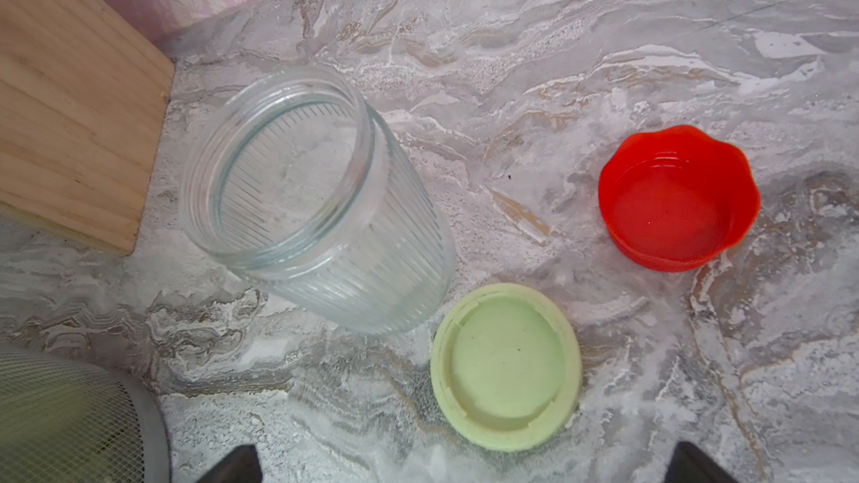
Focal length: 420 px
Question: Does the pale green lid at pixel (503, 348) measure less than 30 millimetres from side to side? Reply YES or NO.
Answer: NO

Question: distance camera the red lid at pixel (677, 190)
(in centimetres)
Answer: I'd estimate 23.5 centimetres.

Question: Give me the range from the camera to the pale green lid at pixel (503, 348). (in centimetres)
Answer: Around 22.7 centimetres.

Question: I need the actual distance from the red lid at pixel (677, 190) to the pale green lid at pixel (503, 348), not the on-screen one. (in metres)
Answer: My estimate is 0.128 metres.

